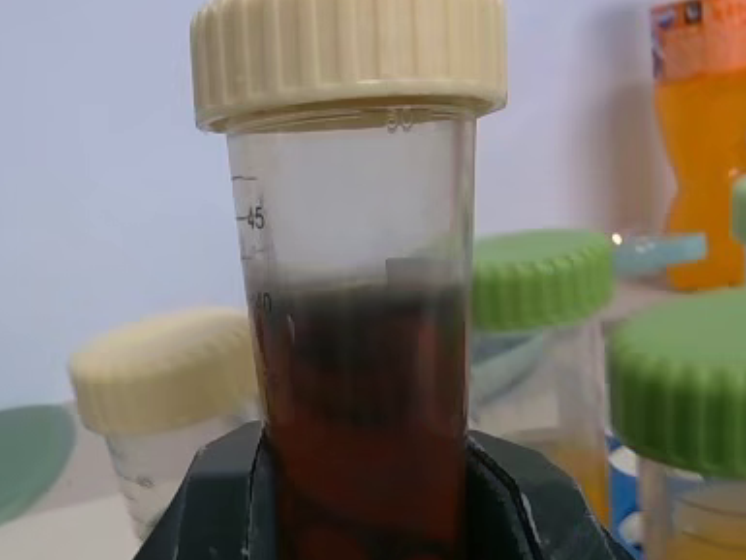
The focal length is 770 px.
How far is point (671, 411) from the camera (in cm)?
8.9
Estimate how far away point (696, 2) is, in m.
0.448
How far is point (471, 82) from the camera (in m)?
0.073
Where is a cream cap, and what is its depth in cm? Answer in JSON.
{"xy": [343, 33], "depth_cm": 6.9}
